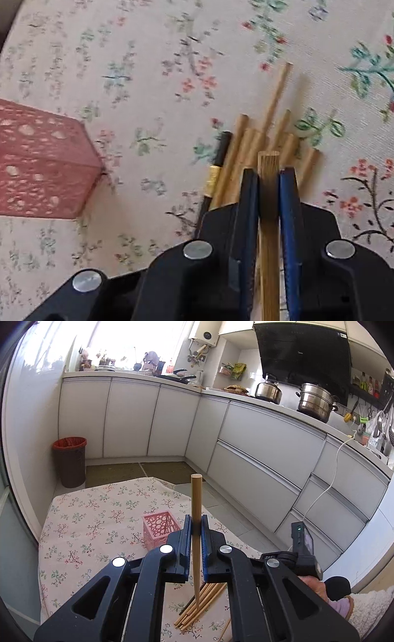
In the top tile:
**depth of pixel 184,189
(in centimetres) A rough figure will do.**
24 centimetres.

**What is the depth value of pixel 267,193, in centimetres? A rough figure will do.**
That's 12 centimetres.

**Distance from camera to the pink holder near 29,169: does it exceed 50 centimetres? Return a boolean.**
False

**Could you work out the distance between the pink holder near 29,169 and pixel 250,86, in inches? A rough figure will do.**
They're about 7 inches apart.

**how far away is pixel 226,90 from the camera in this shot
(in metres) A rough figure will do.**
It's about 0.22 metres away.

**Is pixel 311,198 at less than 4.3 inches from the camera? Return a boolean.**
False

